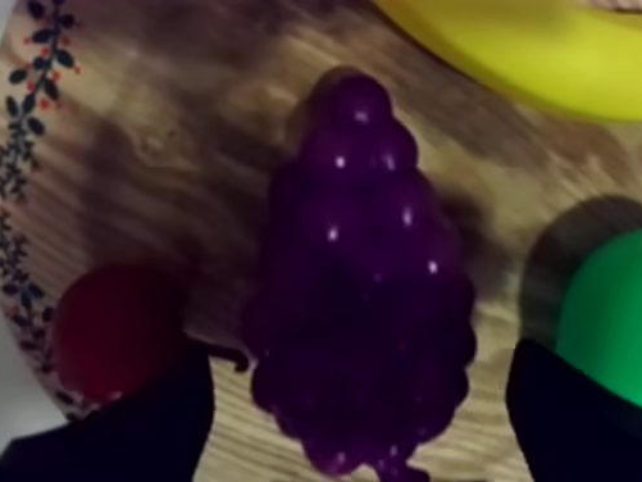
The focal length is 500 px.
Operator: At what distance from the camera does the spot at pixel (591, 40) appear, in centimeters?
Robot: The distance between the lens and the spot at pixel (591, 40) is 11.0 cm.
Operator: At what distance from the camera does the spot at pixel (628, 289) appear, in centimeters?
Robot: The distance between the lens and the spot at pixel (628, 289) is 12.6 cm.
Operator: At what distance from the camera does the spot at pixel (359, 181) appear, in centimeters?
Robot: The distance between the lens and the spot at pixel (359, 181) is 12.6 cm.
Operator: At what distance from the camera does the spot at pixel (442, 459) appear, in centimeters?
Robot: The distance between the lens and the spot at pixel (442, 459) is 20.2 cm.
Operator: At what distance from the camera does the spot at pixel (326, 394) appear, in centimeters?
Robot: The distance between the lens and the spot at pixel (326, 394) is 12.6 cm.
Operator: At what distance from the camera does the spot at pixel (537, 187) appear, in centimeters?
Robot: The distance between the lens and the spot at pixel (537, 187) is 16.1 cm.
